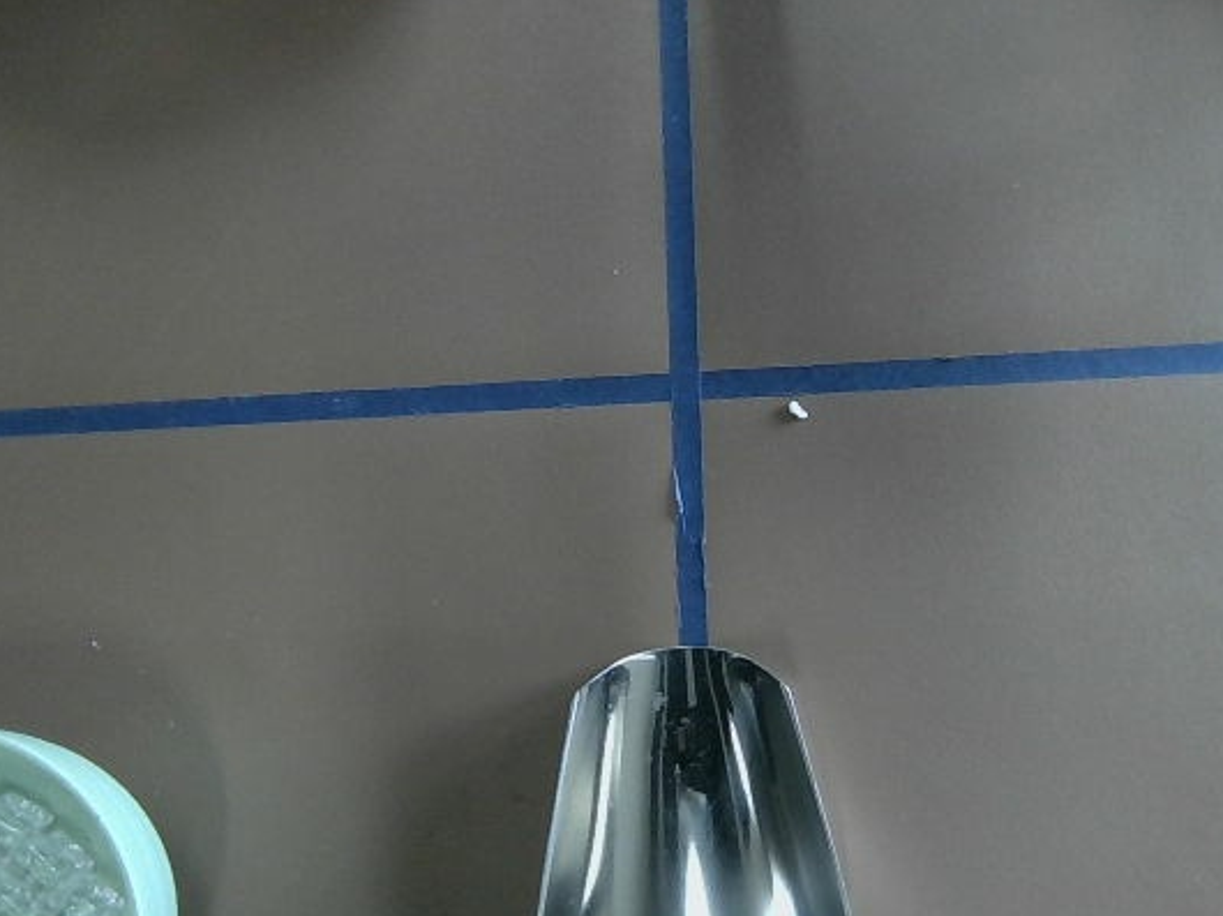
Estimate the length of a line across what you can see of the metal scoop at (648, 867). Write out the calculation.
True span ≈ 9.0 cm
Opposite edges: (545, 867), (836, 867)
Span in the image = 836 - 545 = 291 px
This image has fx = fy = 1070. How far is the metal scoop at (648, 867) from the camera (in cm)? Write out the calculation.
Distance = focal length · true span / span in the image = 1070 · 9.0 / 291 = 33.1 cm
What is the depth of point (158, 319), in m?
0.38
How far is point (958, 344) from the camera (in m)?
0.36
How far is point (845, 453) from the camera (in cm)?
36.3
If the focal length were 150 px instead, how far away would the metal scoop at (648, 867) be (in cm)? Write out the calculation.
Distance = focal length · true span / span in the image = 150 · 9.0 / 291 = 4.6 cm
